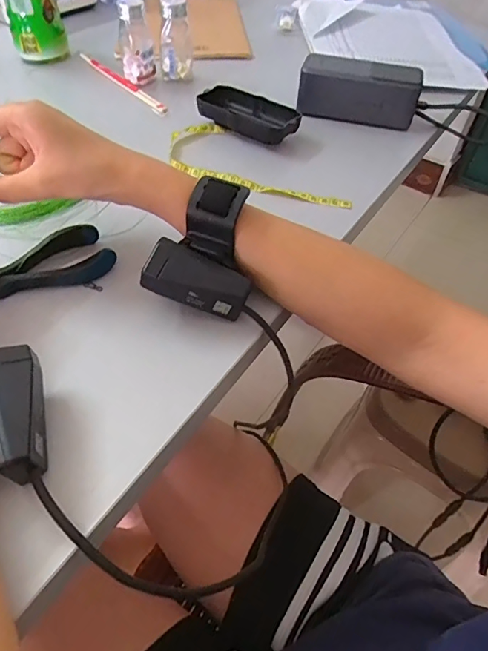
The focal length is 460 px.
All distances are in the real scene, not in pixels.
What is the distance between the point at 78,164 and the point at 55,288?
0.300 feet

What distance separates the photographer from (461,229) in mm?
1335

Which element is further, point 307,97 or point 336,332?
point 307,97

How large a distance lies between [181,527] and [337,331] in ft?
0.914

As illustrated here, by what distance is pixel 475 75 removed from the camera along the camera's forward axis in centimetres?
54.5

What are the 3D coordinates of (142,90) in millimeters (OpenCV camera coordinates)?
(-118, -275, 539)

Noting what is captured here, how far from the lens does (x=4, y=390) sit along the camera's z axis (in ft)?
0.789

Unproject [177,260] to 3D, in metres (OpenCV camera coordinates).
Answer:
(-0.043, -0.042, 0.298)

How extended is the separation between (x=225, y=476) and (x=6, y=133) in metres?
0.356

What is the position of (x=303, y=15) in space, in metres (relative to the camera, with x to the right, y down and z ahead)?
(0.088, -0.459, 0.683)

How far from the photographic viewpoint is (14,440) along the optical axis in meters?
0.227

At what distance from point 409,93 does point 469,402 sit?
0.334 meters

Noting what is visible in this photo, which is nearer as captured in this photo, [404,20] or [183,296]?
[183,296]

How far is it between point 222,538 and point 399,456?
12.03 inches

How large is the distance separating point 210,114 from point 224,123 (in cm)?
2.0

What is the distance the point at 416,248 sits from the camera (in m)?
1.401

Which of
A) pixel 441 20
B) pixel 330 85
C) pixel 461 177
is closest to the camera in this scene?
pixel 330 85

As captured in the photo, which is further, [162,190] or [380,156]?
[380,156]

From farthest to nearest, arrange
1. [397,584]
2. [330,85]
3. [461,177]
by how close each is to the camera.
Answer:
1. [461,177]
2. [330,85]
3. [397,584]

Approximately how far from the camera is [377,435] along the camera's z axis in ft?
2.163

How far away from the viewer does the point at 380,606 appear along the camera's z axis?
39.7 centimetres

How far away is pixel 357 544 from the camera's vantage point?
1.589 feet

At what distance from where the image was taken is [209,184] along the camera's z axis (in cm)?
30.8
